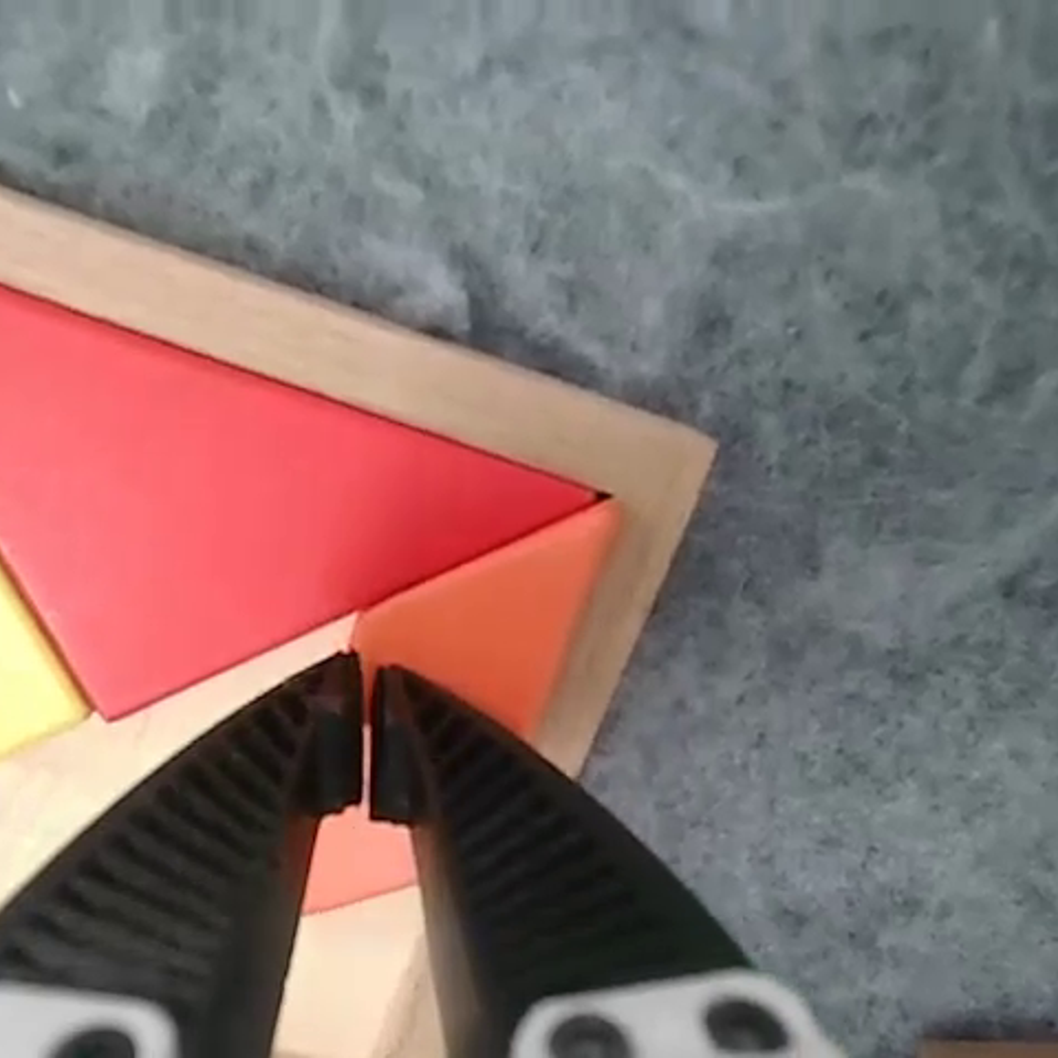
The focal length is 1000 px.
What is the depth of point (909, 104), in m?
0.116
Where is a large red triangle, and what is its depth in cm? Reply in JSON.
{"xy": [188, 508], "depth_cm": 12.2}
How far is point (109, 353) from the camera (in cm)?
11.8
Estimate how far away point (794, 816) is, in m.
0.142
